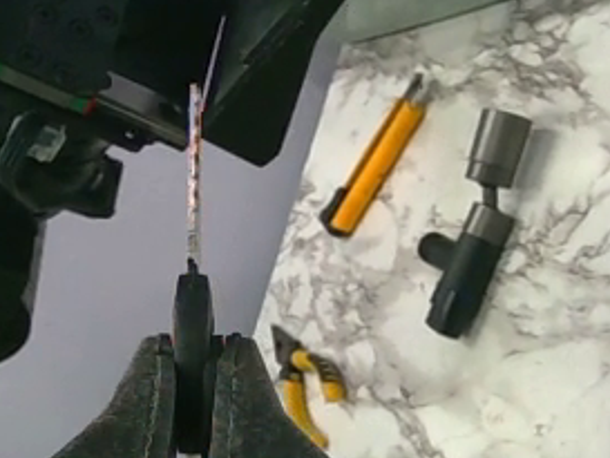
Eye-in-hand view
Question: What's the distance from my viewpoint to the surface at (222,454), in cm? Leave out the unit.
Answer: 9.2

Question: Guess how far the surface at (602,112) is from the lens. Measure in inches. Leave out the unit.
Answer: 18.1

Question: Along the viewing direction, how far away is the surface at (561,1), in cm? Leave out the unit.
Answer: 52.2

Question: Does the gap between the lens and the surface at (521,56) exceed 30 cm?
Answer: yes

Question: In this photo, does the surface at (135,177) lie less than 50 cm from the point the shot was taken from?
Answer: no

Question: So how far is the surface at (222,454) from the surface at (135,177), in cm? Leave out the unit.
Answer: 74.0

